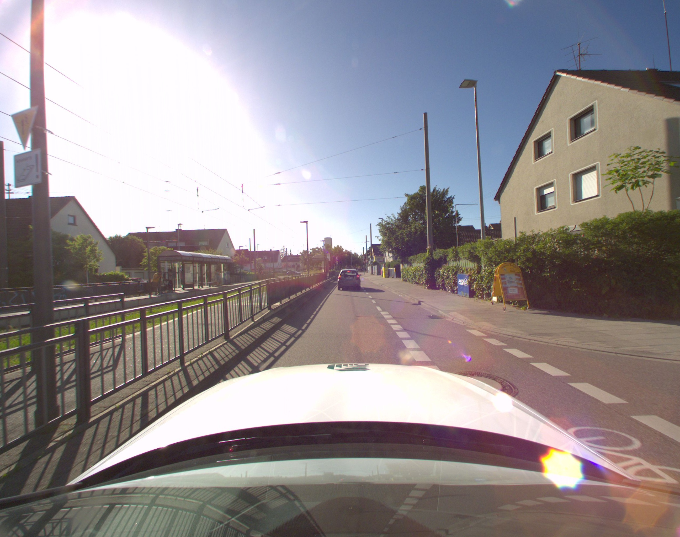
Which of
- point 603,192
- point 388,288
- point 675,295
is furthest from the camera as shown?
point 388,288

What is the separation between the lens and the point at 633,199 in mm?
9682

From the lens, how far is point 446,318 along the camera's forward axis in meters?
7.52

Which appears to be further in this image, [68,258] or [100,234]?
[100,234]

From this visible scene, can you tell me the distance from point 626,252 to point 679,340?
2903 mm

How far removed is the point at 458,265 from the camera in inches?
505

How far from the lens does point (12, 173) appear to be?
2298mm

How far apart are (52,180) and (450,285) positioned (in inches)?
531

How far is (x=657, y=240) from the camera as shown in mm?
6095

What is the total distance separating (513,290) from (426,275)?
7.54 meters

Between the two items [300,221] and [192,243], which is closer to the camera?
[300,221]

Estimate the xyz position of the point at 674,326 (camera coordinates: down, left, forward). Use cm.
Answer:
(128, -715, 552)

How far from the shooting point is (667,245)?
19.2 ft

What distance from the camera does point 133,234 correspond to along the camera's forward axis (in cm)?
5848

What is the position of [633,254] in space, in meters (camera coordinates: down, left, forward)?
(-0.31, -7.62, 6.70)

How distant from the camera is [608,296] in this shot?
6.76m

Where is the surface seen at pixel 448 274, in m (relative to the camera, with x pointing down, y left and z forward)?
(0.38, -5.44, 13.38)

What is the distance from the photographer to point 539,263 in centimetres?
776

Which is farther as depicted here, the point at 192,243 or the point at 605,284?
the point at 192,243

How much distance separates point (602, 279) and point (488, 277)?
320 cm

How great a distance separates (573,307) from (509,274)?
1770 mm

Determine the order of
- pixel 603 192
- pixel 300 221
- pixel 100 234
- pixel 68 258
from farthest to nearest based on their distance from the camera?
pixel 100 234 > pixel 68 258 > pixel 300 221 > pixel 603 192

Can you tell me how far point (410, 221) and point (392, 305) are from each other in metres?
19.8
